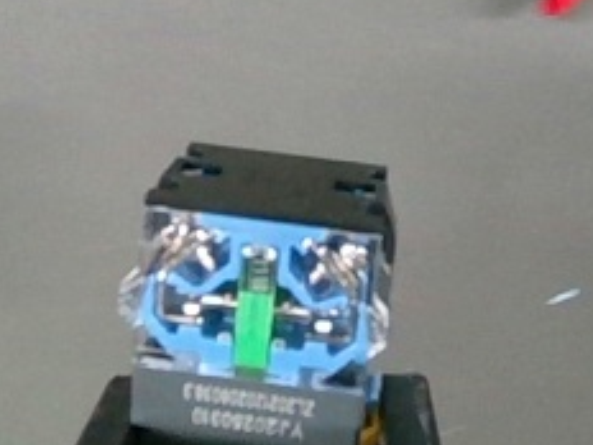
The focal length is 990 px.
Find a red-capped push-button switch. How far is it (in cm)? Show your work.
Location: (261, 336)
Endpoints: (127, 418), (379, 436)
Size in pixels = √((379 − 127)² + (436 − 418)²) = 253 px
Real size ≈ 3.6 cm
Distance from the camera = focal length × real size / size in pixels = 990 × 3.6 / 253 = 14.1 cm
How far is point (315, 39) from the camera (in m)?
0.37
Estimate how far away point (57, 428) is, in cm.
43.1
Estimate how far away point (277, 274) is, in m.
0.14
